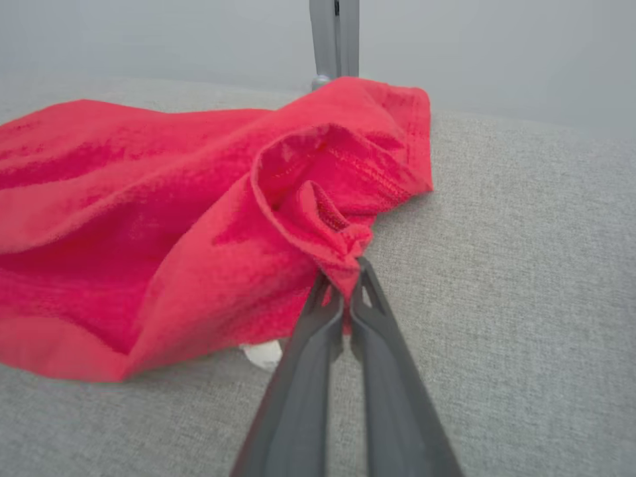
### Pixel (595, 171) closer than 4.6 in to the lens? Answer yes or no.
No.

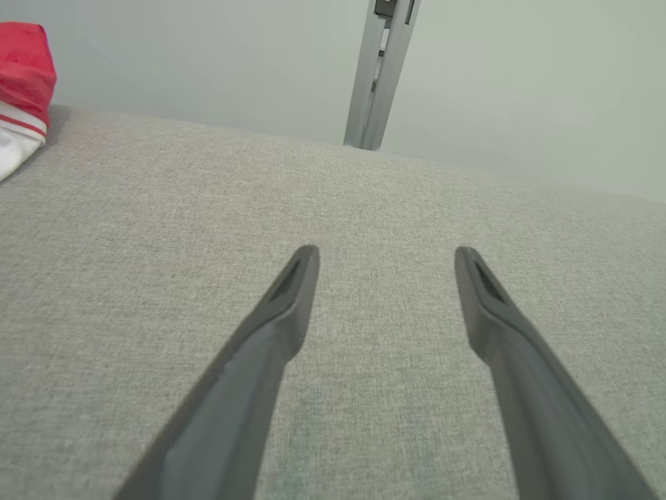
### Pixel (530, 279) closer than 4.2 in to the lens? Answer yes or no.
No.

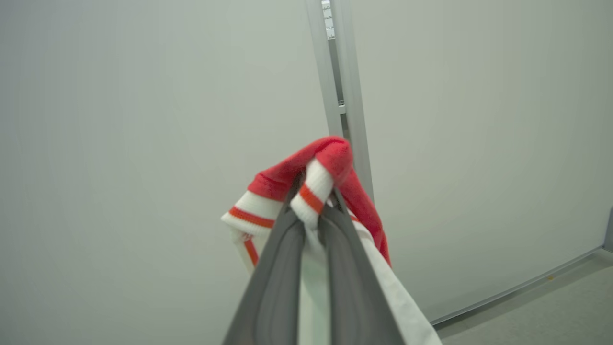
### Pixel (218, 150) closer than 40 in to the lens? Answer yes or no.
Yes.

